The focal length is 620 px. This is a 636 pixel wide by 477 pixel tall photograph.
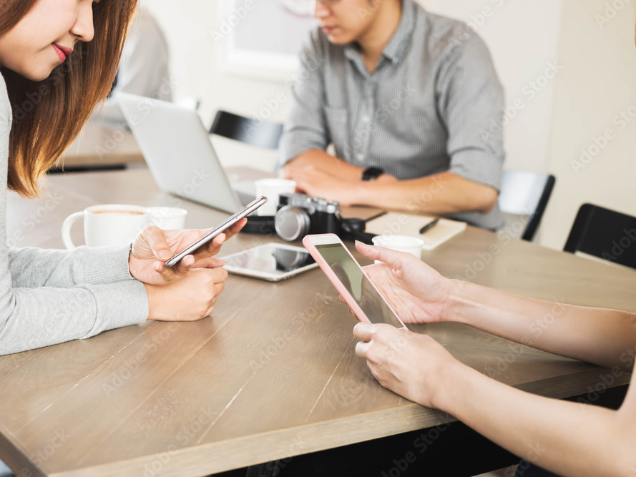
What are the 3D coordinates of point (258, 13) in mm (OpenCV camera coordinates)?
(-390, -1481, 4094)

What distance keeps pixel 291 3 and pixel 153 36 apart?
0.97 m

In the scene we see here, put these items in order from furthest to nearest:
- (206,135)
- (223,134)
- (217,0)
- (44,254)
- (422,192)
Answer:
(217,0) > (223,134) > (422,192) > (206,135) > (44,254)

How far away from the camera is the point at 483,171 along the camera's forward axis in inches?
67.5

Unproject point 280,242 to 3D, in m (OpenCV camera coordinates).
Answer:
(-0.08, 0.01, 1.30)

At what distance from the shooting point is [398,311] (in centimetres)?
91

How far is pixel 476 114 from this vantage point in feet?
5.80

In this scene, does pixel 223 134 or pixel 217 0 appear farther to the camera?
pixel 217 0

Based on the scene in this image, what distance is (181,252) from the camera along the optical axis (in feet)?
2.83

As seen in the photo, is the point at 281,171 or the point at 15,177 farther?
the point at 281,171

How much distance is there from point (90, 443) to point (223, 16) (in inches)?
166

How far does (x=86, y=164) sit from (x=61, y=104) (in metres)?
1.11

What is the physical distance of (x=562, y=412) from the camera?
637mm

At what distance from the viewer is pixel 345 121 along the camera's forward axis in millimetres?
2048

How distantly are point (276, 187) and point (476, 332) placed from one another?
731mm

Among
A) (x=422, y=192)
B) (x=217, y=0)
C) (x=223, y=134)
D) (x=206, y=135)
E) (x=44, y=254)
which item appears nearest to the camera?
(x=44, y=254)

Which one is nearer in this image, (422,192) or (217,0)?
(422,192)

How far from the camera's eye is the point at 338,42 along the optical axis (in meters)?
1.84

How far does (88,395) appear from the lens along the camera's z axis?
2.22 feet

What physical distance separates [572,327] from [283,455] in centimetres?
45

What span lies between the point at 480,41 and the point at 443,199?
543 mm

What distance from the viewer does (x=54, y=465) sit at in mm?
549

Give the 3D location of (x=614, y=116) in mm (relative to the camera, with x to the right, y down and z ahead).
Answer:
(1205, -495, 2518)
